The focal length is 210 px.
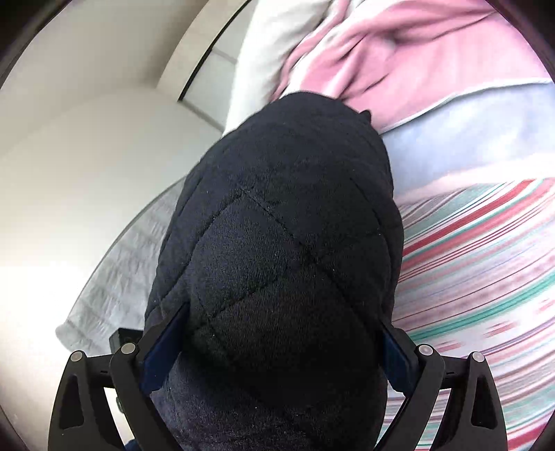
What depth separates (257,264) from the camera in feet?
0.308

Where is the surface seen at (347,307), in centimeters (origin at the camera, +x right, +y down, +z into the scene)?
(3.1, 3.0, 9.1)

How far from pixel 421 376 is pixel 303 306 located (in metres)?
0.058

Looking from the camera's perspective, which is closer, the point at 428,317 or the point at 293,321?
the point at 293,321

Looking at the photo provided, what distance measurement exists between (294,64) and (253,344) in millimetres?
393

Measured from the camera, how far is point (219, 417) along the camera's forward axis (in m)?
0.071

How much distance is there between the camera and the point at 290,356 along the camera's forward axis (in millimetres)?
82

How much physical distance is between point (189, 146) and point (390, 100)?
5.833ft

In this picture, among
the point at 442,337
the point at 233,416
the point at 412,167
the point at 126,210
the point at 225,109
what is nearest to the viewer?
the point at 233,416

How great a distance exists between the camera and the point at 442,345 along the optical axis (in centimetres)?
18.6

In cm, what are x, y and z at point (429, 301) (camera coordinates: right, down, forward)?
(21.4, 8.6, 24.2)

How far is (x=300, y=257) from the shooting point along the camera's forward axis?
9.5 cm

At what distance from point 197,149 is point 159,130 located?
1.396 ft

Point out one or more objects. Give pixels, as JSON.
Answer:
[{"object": "pink cloth", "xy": [416, 59]}, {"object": "striped sheet", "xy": [486, 278]}, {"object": "white pillow", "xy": [271, 52]}]

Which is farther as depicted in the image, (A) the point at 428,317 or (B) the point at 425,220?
(B) the point at 425,220

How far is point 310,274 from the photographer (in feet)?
0.306

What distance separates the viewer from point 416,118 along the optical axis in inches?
9.66

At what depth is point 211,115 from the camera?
188.5 cm
